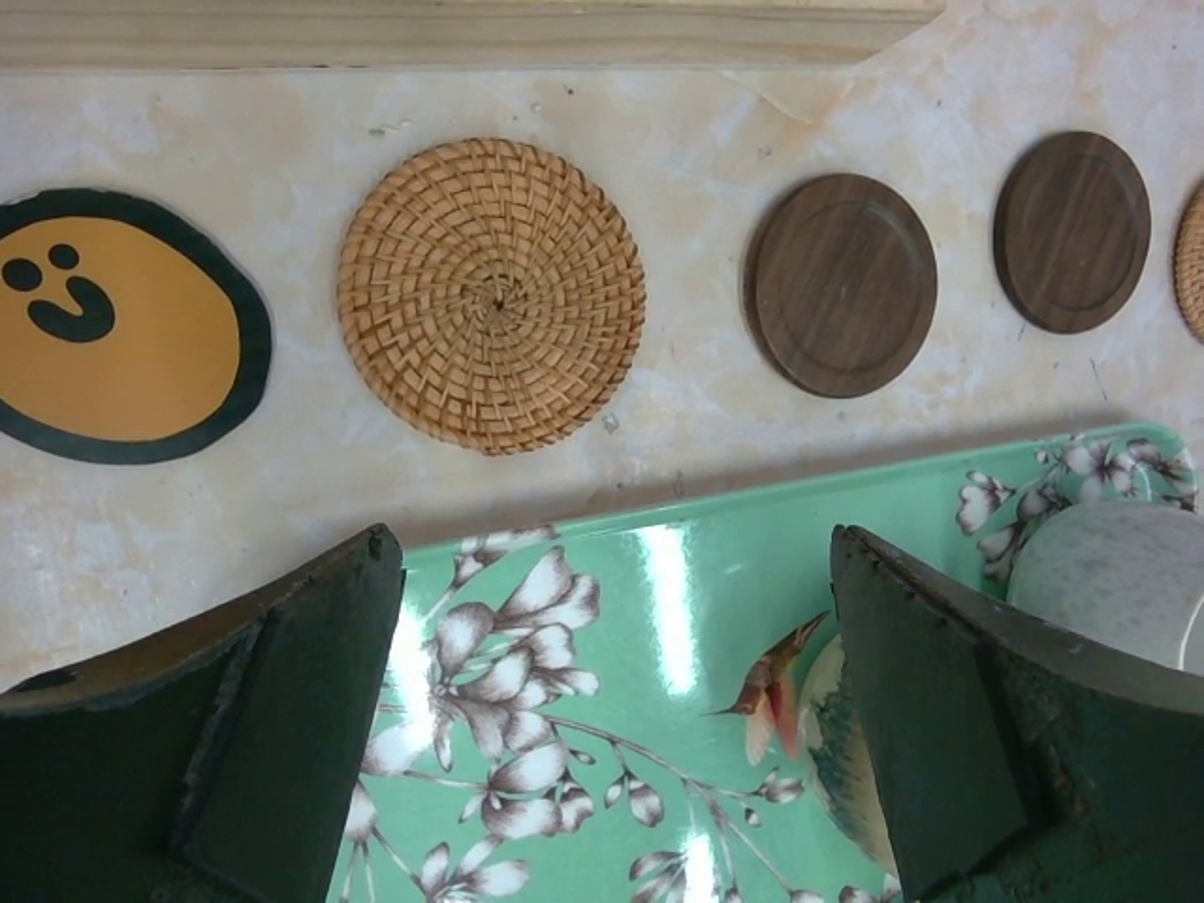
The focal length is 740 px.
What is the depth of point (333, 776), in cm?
11.5
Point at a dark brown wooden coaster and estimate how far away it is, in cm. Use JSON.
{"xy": [838, 285], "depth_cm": 29.7}
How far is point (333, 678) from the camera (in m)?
0.115
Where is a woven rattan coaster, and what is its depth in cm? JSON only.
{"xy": [491, 292], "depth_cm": 25.5}
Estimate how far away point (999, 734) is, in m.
0.083
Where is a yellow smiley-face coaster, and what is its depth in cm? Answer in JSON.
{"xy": [113, 322], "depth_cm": 22.3}
